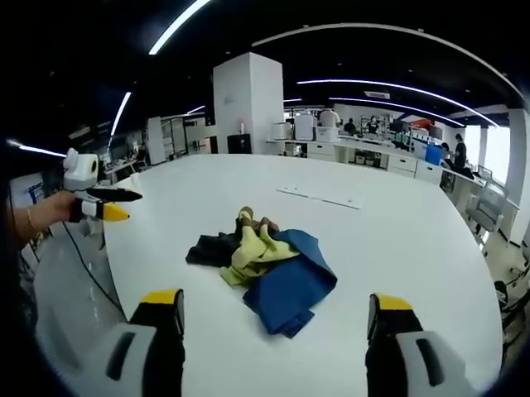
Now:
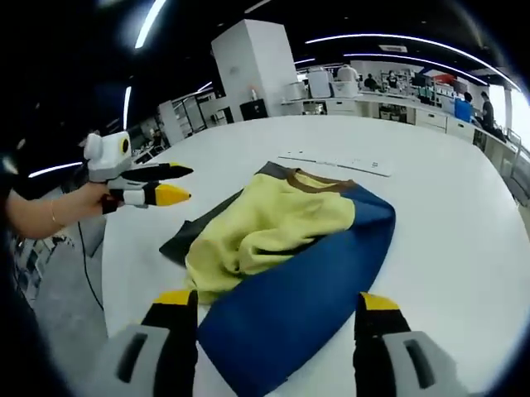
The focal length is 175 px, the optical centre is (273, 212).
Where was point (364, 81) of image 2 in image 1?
[344, 125]
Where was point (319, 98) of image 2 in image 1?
[301, 140]
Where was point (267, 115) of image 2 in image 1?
[250, 151]
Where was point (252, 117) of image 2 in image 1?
[236, 151]
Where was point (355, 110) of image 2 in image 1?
[333, 154]
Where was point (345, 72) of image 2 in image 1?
[328, 116]
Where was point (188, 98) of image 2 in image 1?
[176, 119]
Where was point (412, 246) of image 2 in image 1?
[375, 246]
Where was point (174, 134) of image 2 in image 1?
[156, 152]
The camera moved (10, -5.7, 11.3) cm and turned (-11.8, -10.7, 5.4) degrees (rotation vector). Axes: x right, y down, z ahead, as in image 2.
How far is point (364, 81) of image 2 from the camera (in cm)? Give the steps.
Match in image 1: (344, 125)
Lens distortion: too large to triangulate
Depth by eye ≈ 368.1 cm
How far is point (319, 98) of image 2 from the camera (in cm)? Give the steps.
Match in image 1: (301, 140)
Lens distortion: too large to triangulate
Depth by eye ≈ 193.1 cm
